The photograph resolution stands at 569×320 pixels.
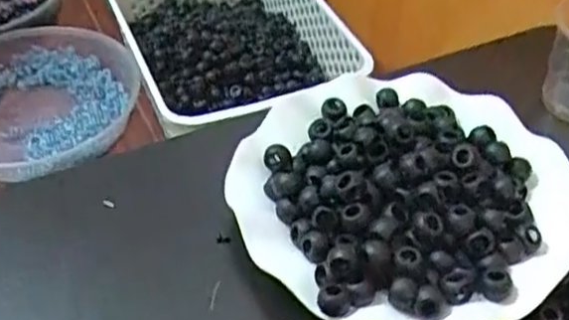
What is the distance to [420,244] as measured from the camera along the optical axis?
0.336 metres

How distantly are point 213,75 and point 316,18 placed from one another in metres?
0.123

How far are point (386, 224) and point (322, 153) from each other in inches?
2.47

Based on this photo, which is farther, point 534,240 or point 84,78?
point 84,78

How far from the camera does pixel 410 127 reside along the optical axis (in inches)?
14.76

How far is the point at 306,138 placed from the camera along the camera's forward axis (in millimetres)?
402

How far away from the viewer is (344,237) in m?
0.338

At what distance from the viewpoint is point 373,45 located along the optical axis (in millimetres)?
747

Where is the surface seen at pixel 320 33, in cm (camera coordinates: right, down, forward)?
(3.7, -13.1, 71.9)

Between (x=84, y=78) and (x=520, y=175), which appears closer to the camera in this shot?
(x=520, y=175)

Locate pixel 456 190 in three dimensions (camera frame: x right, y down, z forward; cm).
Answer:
(8.7, 1.5, 35.3)

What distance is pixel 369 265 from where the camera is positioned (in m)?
0.327

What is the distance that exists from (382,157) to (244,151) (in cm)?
7.7

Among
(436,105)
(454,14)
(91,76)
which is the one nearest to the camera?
(436,105)

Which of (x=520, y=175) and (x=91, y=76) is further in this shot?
(x=91, y=76)

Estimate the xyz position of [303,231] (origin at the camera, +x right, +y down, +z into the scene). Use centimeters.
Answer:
(1.0, 3.6, 35.4)

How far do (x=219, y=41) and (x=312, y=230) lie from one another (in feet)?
1.257

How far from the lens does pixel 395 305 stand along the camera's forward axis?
324mm

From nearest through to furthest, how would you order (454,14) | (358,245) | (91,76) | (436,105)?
1. (358,245)
2. (436,105)
3. (454,14)
4. (91,76)

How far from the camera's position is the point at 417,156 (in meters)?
0.358

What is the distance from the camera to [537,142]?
1.299 feet

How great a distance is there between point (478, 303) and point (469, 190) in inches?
2.30

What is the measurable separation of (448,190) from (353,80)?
107 millimetres
